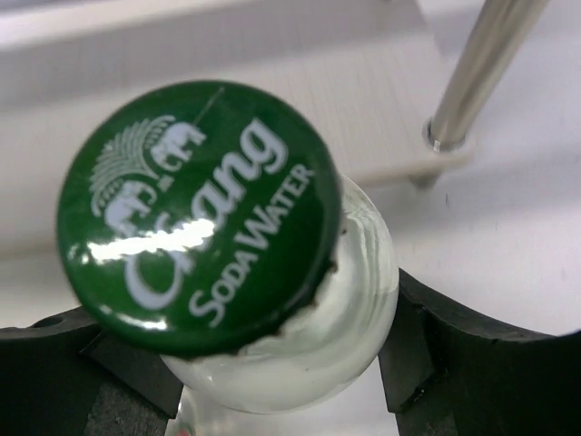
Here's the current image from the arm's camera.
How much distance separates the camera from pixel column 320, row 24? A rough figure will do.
It's roughly 30cm from the lens.
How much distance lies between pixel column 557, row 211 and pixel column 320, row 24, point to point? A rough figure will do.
That's roughly 25cm.
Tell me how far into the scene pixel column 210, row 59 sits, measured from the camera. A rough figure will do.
Pixel column 210, row 59 sits about 29cm away.
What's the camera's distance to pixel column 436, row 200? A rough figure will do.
About 30cm from the camera.
